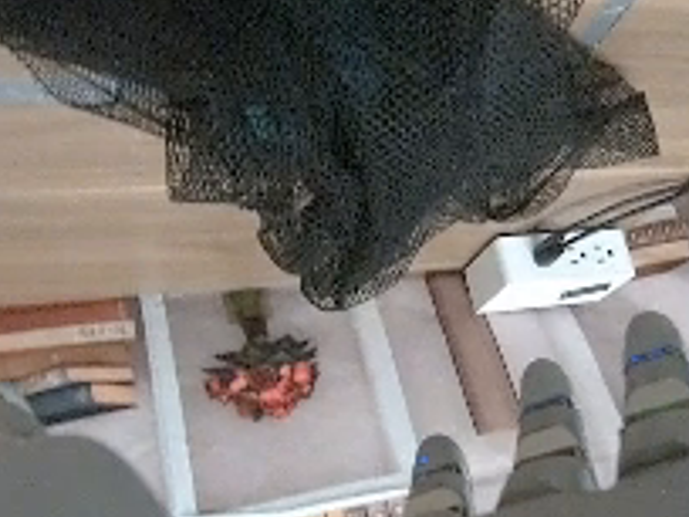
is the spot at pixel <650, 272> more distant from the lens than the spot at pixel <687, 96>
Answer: Yes.
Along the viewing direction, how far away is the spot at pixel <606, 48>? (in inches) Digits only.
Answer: 17.8
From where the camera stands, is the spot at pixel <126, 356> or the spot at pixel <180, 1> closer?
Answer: spot at pixel <180, 1>
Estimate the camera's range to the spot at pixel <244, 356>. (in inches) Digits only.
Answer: 24.7
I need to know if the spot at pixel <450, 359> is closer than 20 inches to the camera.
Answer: No.
